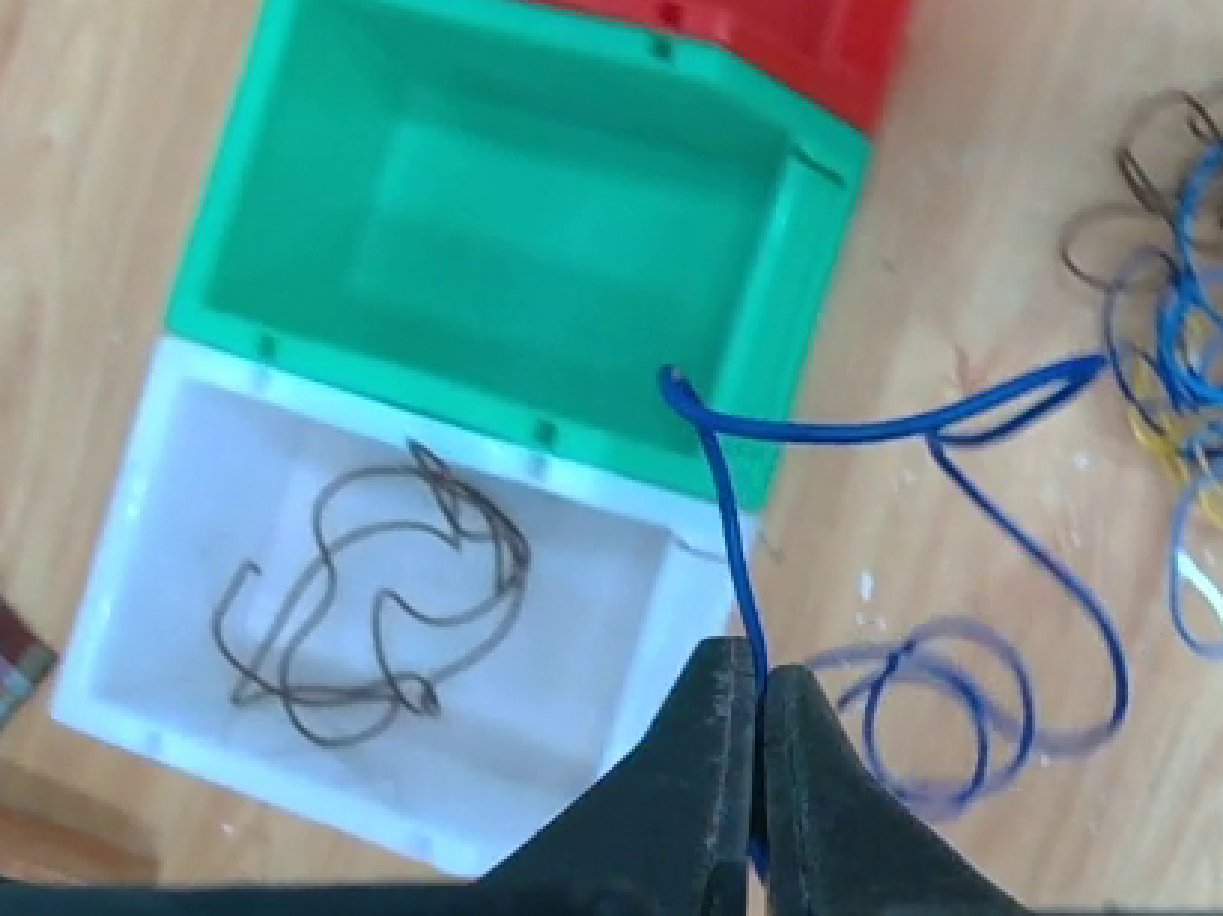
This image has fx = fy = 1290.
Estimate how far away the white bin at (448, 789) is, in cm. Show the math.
Real size: about 11.7 cm
Edge pixels: (336, 825), (459, 432)
Size in pixels = sqrt((459 - 336)^2 + (825 - 432)^2) = 412 px
Depth = focal length * real size / size in pixels = 1290 * 11.7 / 412 = 36.6 cm
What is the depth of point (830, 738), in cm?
11.2
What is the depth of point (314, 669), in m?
0.451
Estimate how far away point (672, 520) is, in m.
0.378
